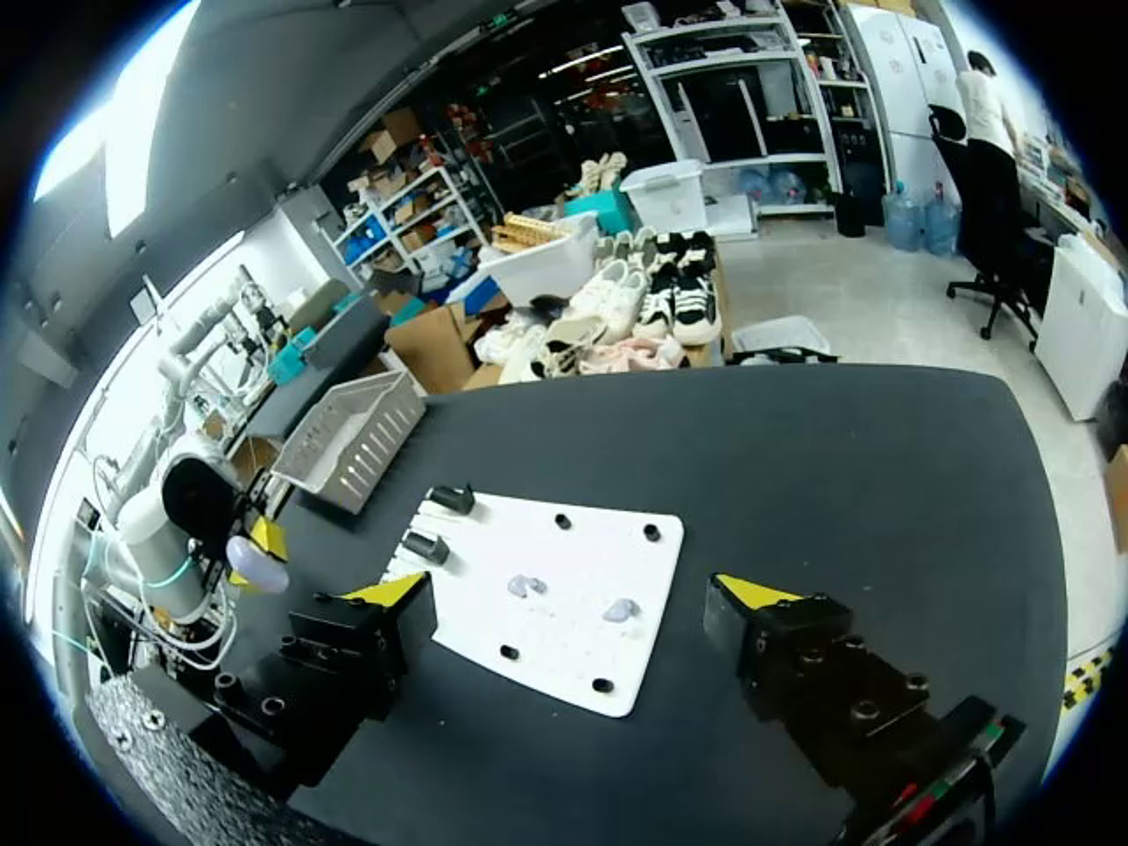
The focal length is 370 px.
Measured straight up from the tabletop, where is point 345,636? 21.7 centimetres
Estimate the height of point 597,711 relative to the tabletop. 0.0 centimetres
